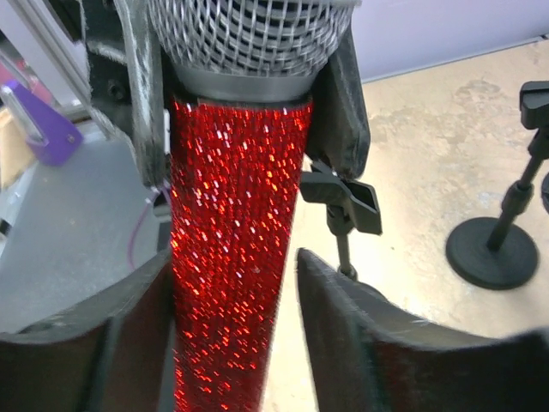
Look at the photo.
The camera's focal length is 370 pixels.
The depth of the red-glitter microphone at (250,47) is 8.4 cm.
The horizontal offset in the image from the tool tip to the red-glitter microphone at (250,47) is 0.5 cm right.
